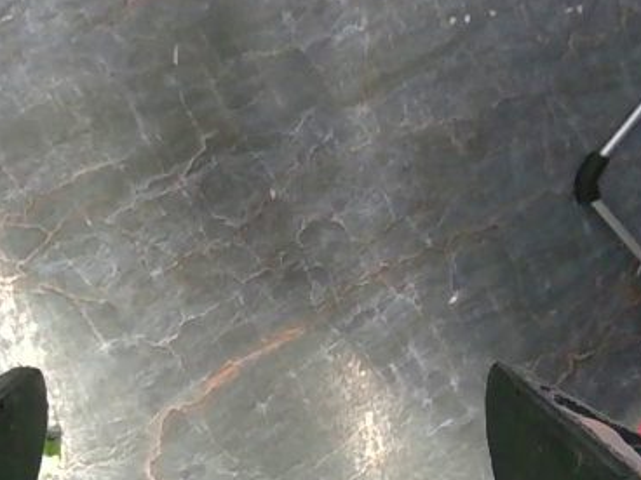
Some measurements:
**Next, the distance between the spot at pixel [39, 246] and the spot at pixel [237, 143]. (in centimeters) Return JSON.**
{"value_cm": 9.5}

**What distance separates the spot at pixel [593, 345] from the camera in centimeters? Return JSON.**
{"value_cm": 40.7}

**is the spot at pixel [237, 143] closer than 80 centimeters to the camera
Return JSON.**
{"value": true}

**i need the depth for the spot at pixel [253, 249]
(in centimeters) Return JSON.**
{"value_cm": 33.9}

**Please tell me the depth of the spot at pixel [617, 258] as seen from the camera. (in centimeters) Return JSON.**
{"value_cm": 40.4}

